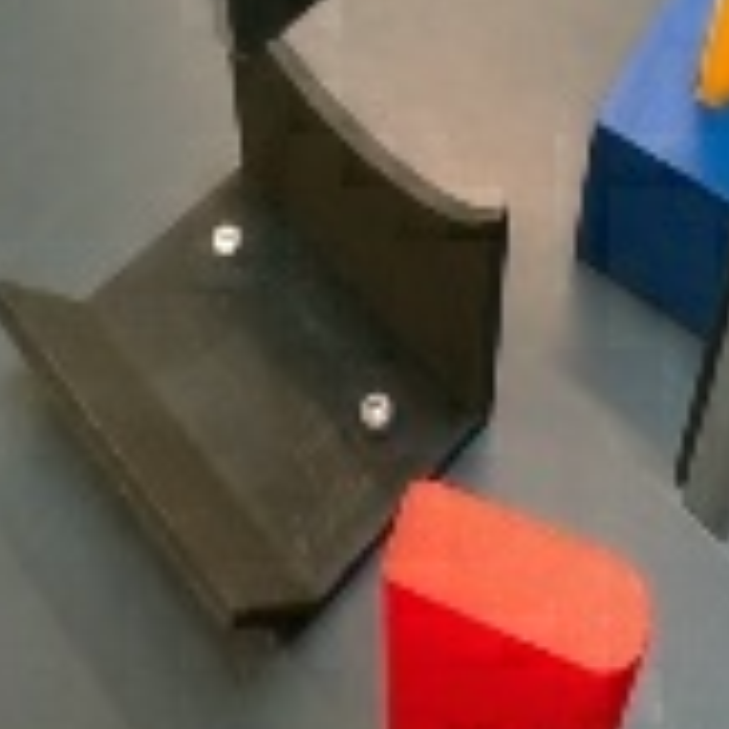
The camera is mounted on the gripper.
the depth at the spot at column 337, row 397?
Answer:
around 34.0 centimetres
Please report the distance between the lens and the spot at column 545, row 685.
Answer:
around 20.4 centimetres
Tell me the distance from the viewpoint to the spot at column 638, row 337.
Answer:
around 35.6 centimetres
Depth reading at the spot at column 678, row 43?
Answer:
around 34.8 centimetres
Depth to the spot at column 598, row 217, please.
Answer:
around 35.6 centimetres
